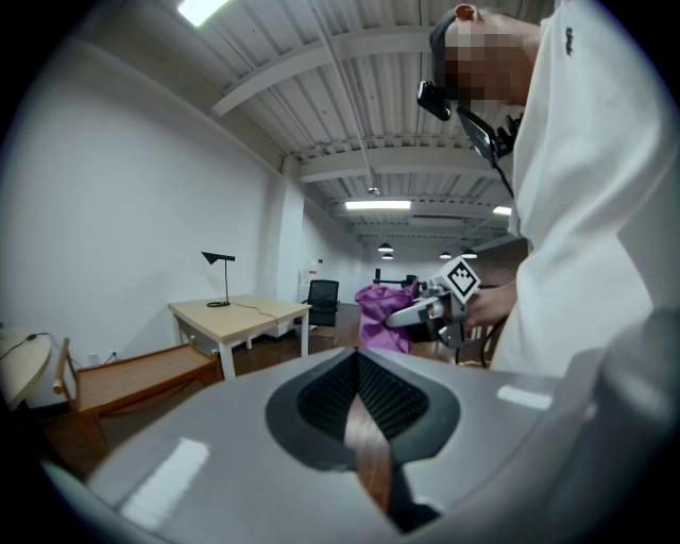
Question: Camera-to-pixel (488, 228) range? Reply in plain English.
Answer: It's about 3.57 metres away.

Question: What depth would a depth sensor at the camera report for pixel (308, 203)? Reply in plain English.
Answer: I'd say 2.82 metres.

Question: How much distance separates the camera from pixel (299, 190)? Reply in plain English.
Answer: It's 2.16 metres away.

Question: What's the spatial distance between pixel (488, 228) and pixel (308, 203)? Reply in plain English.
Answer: About 4.83 metres, straight-line.

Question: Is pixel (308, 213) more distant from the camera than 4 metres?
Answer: No

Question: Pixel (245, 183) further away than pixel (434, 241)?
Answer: No

